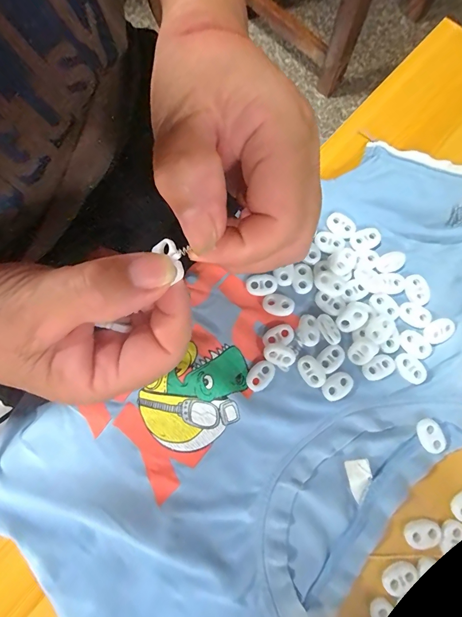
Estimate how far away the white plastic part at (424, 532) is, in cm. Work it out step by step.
Opposite edges: (403, 534), (441, 534)
Actual size ≈ 2.4 cm
Size in pixels = 441 − 403 = 38 px
Focal length ≈ 320 px
Distance = focal length × actual size / size in pixels = 320 × 2.4 / 38 = 20.2 cm
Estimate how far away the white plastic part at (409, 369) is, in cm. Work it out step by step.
Opposite edges: (396, 356), (425, 380)
Actual size ≈ 2.5 cm
Size in pixels = √((425 − 396)² + (380 − 356)²) = 38 px
Distance = focal length × actual size / size in pixels = 320 × 2.5 / 38 = 21.1 cm
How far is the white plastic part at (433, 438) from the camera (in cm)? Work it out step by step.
Opposite edges: (423, 418), (438, 454)
Actual size ≈ 2.5 cm
Size in pixels = √((438 − 423)² + (454 − 418)²) = 39 px
Distance = focal length × actual size / size in pixels = 320 × 2.5 / 39 = 20.5 cm
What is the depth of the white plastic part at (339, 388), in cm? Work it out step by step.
Opposite edges: (349, 374), (325, 398)
Actual size ≈ 2.3 cm
Size in pixels = √((349 − 325)² + (398 − 374)²) = 34 px
Distance = focal length × actual size / size in pixels = 320 × 2.3 / 34 = 21.6 cm
